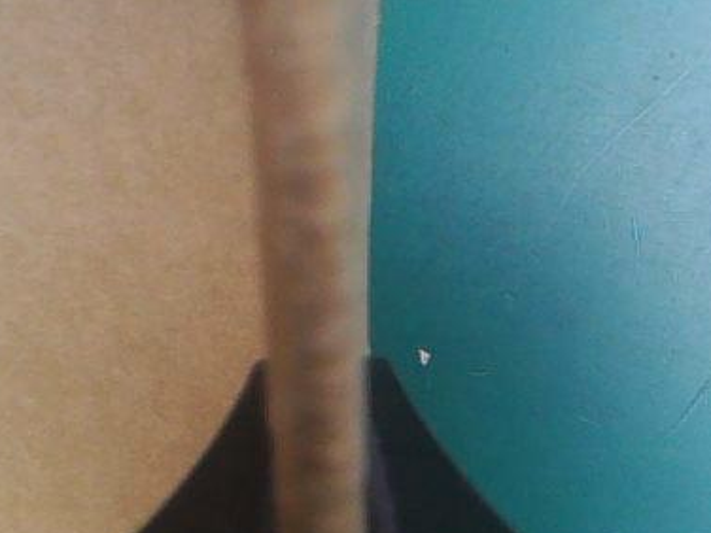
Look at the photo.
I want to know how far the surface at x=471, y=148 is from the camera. 35.0 cm
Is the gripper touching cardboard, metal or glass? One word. Cardboard
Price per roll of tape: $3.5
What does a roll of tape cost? A roll of tape costs $3.5.
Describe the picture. A blurry brown cardboard edge runs down the middle between dark gripper fingers, with a flat brown surface on the left and a scratched teal surface on the right.
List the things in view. Brown cardboard, teal surface, dark gripper
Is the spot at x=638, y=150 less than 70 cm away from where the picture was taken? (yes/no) yes
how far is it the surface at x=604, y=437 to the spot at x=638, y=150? 9.9 cm
